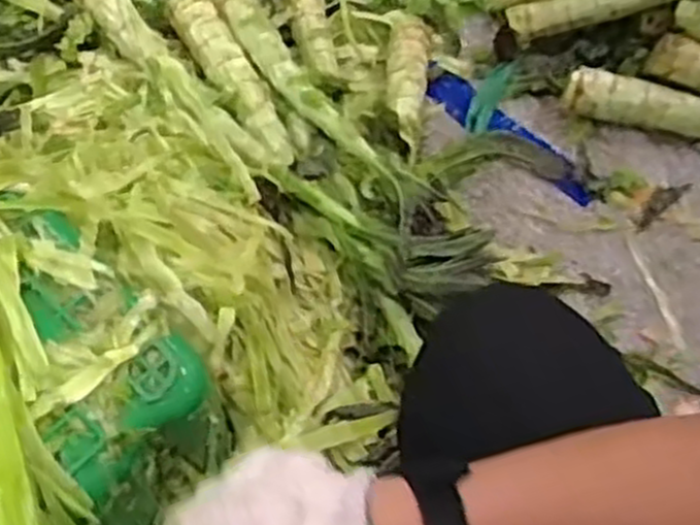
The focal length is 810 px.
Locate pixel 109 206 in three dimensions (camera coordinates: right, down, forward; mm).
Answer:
(-206, -48, 678)

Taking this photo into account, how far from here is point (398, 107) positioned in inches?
39.81

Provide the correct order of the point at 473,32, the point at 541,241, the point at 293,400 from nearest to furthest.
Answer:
the point at 293,400 → the point at 541,241 → the point at 473,32

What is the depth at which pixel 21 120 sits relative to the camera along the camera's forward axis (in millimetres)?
862

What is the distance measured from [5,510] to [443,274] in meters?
0.476

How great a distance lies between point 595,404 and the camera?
1.831ft

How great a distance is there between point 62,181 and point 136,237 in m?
0.101

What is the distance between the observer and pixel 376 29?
113.2 cm

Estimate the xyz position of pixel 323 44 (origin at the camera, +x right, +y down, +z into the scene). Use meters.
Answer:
(-0.037, -0.289, 1.076)

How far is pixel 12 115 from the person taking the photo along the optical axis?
2.887 feet

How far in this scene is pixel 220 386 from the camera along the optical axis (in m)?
0.662

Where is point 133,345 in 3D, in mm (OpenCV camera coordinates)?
(-143, 55, 524)

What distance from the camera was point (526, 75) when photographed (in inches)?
46.12

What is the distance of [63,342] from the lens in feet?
1.731

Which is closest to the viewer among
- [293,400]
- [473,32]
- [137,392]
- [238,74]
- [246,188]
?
[137,392]

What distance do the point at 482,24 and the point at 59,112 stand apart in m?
0.619

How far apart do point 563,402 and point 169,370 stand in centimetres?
26.5

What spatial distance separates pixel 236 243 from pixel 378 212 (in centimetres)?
23.7

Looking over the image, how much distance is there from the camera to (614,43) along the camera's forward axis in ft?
3.845

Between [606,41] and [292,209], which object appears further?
[606,41]

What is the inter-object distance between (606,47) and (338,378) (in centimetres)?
65.4

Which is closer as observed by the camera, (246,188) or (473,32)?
(246,188)

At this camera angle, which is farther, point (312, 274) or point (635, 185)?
point (635, 185)
